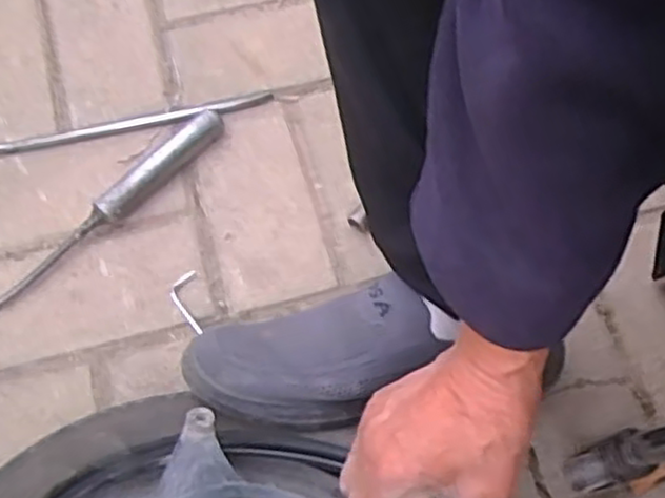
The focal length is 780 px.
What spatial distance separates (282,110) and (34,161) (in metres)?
0.225

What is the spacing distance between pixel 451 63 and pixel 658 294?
15.65 inches

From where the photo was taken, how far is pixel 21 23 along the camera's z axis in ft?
2.430

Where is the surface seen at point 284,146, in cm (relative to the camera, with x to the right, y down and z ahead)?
(-4.3, -9.2, 69.7)

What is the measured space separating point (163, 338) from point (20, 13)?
366 mm

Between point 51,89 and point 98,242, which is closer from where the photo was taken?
point 98,242

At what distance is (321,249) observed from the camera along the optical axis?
2.160ft

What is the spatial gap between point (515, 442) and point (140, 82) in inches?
18.87

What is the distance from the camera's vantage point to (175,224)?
0.658 m

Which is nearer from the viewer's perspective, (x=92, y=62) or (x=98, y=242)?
(x=98, y=242)

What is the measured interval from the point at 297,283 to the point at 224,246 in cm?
7.0

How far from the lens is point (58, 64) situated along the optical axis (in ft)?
2.379

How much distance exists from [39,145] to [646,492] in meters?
0.575

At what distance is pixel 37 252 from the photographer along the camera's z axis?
0.644m

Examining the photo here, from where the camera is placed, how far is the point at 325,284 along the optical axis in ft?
2.116

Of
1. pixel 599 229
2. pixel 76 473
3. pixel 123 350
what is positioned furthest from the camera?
pixel 123 350

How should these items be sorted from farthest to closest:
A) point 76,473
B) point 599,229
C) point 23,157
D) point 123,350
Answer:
point 23,157, point 123,350, point 76,473, point 599,229

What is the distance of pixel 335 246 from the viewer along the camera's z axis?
2.174 ft

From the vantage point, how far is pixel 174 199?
2.180 ft

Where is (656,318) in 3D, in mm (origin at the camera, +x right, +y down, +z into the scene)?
(261, 57, 641)

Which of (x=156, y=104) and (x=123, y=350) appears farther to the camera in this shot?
(x=156, y=104)

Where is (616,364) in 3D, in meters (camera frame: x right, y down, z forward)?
(0.226, 0.092, 0.632)

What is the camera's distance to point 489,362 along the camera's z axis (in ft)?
1.304
